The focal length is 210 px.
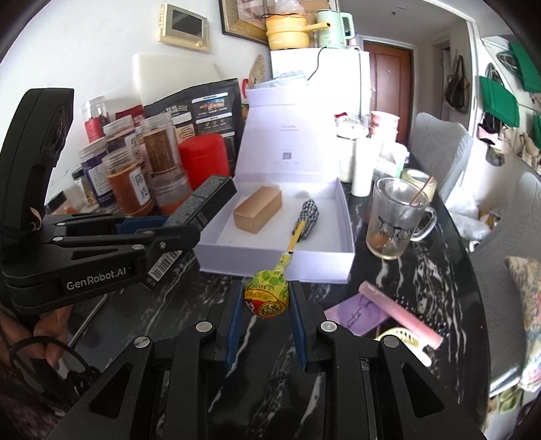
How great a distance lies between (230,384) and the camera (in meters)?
0.17

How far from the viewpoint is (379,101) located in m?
2.94

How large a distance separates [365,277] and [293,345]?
0.470ft

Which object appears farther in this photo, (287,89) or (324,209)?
(287,89)

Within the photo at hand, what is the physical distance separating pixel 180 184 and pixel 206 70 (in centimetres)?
52.3

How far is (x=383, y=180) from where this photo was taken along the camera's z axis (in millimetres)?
284

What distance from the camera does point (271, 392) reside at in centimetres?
16.3

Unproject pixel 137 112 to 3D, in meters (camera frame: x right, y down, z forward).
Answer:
(-0.325, -0.272, 0.393)

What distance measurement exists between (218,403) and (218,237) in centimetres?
27.1

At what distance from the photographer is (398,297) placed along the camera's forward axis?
23.9 cm

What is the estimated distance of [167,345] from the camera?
2.49 inches

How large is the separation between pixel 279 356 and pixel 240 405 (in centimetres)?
7.4

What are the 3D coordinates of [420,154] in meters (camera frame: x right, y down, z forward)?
(0.624, -0.282, 0.679)

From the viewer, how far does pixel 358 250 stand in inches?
12.62

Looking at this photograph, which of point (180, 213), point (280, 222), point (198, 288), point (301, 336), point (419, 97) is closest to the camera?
point (301, 336)

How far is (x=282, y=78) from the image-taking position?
583mm

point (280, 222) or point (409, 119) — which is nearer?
point (280, 222)

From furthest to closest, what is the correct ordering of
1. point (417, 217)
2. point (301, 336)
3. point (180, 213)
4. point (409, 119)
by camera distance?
point (409, 119)
point (417, 217)
point (180, 213)
point (301, 336)

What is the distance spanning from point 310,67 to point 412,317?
108.9cm

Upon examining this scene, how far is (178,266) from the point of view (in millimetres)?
320

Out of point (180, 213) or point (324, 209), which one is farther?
point (324, 209)

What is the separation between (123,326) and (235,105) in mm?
500

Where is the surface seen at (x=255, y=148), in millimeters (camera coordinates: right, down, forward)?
(-34, -163, 461)
